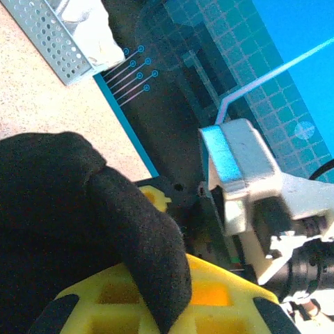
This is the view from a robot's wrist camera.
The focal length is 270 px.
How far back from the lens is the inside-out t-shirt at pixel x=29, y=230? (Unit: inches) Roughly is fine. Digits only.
4
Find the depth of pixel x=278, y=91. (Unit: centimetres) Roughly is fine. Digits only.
63
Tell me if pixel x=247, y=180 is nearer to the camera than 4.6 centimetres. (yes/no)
No
